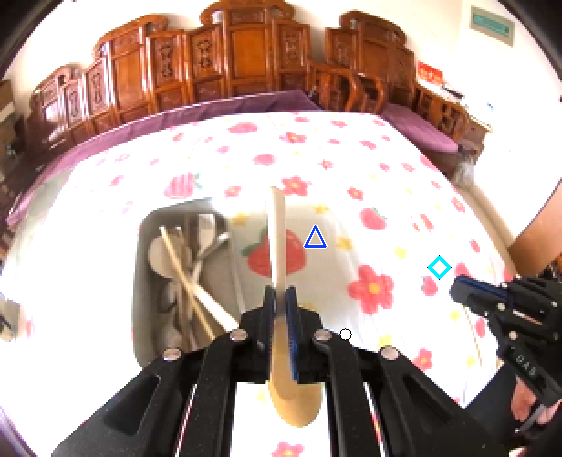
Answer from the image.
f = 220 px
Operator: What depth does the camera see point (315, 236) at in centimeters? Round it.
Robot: Around 31 cm
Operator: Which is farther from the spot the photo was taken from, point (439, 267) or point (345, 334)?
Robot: Point (439, 267)
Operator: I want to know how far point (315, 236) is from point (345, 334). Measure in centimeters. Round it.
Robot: Around 14 cm
